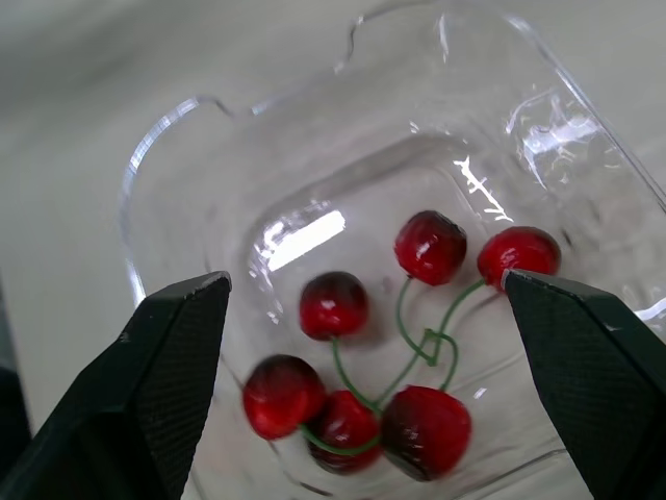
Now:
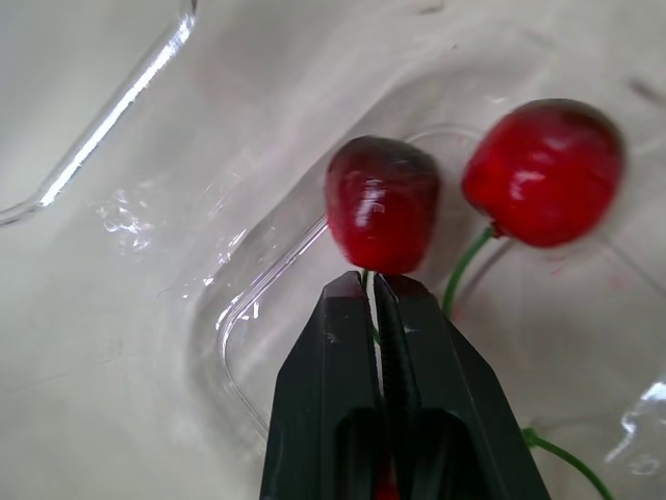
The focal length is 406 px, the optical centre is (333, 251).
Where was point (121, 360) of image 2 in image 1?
[196, 240]
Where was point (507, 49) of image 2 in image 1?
[476, 141]
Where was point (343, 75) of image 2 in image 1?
[391, 126]
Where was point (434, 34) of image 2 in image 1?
[444, 122]
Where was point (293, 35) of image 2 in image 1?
[371, 97]
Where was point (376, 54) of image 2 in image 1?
[411, 121]
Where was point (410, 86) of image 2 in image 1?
[423, 143]
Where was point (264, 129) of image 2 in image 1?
[338, 138]
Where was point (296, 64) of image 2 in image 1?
[367, 111]
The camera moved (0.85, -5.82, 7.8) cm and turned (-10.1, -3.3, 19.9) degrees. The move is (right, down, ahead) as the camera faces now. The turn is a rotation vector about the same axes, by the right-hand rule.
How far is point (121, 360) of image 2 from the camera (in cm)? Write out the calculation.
In image 1: (196, 240)
Lens distortion: small
Corrected for the turn = (196, 240) rotated by (10.1, 3.3, -19.9) degrees = (212, 213)
Parallax in y = 213 − 360 = -147 px
Pixels from centre = 213 − 251 = -38 px
Depth = (focal length × move down − pixels from centre × move ahead) ÷ parallax = (406 × (-5.82) − (-38) × 7.8) ÷ (-147) = (-2362.92 − (-296.4)) ÷ (-147) = -2066.52 ÷ (-147) = 14.1 cm
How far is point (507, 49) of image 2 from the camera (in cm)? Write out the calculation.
In image 1: (476, 141)
Lens distortion: small
Corrected for the turn = (476, 141) rotated by (10.1, 3.3, -19.9) degrees = (451, 5)
Parallax in x = 451 − 507 = -56 px
Pixels from centre = 451 − 333 = 118 px
Depth = (focal length × move right − pixels from centre × move ahead) ÷ parallax = (406 × 0.85 − 118 × 7.8) ÷ (-56) = (345.1 − 920.4) ÷ (-56) = -575.3 ÷ (-56) = 10.3 cm
